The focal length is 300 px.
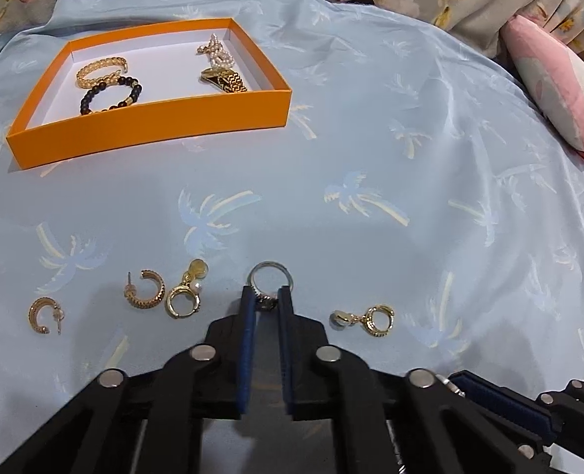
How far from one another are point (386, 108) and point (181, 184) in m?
0.202

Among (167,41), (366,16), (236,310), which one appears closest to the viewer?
(236,310)

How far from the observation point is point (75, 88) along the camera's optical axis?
21.3 centimetres

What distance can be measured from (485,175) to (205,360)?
0.266 metres

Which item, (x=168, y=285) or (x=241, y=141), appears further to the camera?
(x=241, y=141)

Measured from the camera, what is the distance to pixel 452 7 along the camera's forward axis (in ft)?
1.380

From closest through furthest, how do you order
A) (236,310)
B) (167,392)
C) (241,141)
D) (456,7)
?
(167,392)
(236,310)
(241,141)
(456,7)

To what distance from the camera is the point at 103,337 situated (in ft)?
0.348

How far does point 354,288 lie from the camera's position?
14.4 cm

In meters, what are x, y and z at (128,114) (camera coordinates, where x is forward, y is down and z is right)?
(0.158, -0.076, -0.101)

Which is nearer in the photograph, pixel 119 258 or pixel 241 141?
pixel 119 258

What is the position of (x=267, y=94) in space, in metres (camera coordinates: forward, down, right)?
(0.188, -0.096, -0.015)

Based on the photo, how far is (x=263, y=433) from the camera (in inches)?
3.88

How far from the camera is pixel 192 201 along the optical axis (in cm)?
15.9

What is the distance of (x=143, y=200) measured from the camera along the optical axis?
0.153m

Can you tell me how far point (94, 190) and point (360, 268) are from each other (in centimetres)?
15.8

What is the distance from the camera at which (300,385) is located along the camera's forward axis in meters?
0.073

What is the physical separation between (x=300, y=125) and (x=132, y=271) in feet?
0.529

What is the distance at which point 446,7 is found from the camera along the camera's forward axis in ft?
1.401

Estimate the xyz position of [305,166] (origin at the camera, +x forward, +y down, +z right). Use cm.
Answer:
(19.3, -4.6, 0.9)

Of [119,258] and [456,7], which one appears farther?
[456,7]

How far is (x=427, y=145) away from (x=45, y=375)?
299 mm

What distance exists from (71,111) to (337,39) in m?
0.310
